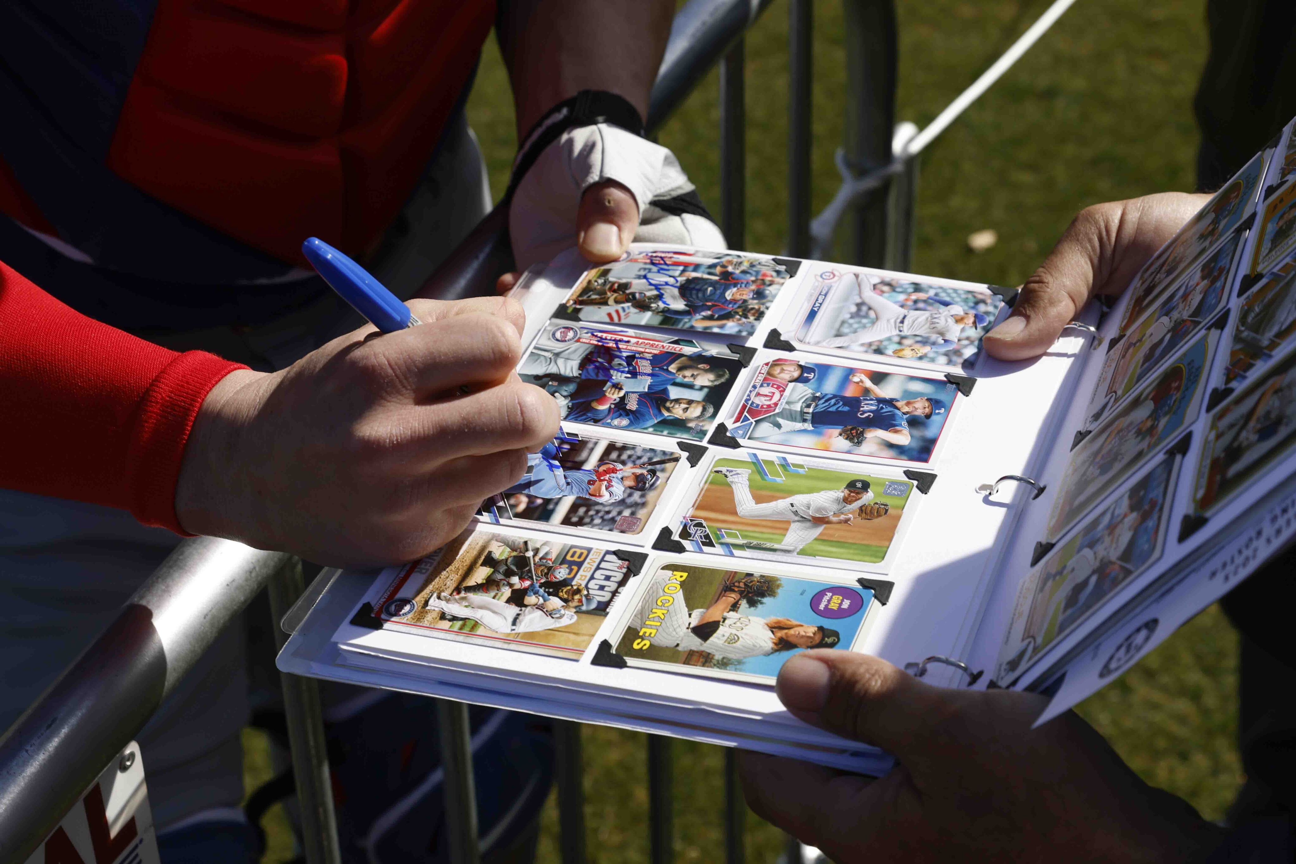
Q1. Is the blue pen located at (359,288)'s width under 3 cm?
A1. yes

Q2. open gripper how much for the white batting glove located at (605,198)? (Unit: centimetres) Leave out the unit.
A2. 8.4

Q3. How far is the white batting glove located at (605,198) from me, looking through this camera? (Unit: centimetres) Leave out the unit.
A3. 80.5

Q4. Can you estimate how far the white batting glove located at (605,198) is from the baseball card located at (506,592)? (Unit: centimetres) Leave out the unit.
A4. 23.3

Q5. What is the true 3D distance from the black wristband located at (570,121) to the red sleeve cuff located at (167,434)? (Unit: centimetres) Leave out the unit.
A5. 27.3

Q6. Does the black wristband or the baseball card located at (506,592) sit farther from the camera?
A6. black wristband

